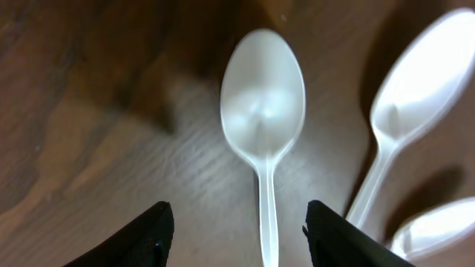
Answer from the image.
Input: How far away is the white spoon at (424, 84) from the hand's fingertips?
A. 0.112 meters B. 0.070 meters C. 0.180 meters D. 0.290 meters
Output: A
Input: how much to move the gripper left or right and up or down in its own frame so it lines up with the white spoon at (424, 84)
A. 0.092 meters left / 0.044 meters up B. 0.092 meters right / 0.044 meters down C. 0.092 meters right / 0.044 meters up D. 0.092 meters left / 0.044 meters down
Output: C
